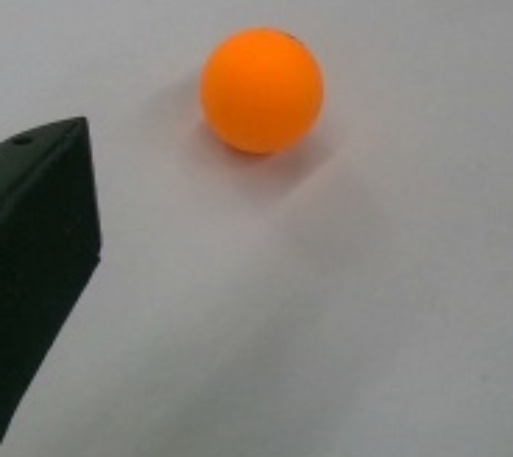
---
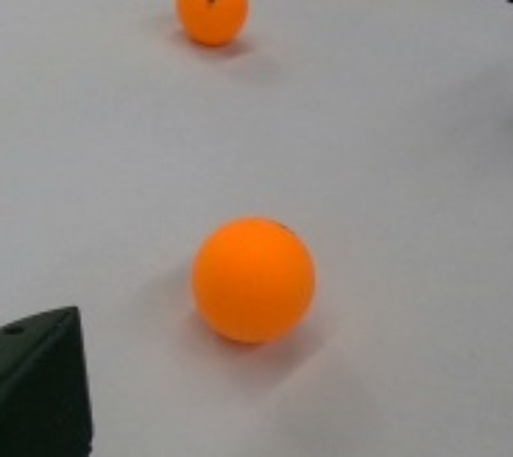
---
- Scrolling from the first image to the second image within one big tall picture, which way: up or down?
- up
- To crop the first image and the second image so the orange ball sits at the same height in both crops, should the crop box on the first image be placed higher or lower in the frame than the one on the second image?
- higher
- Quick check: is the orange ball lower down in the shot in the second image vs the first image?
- yes
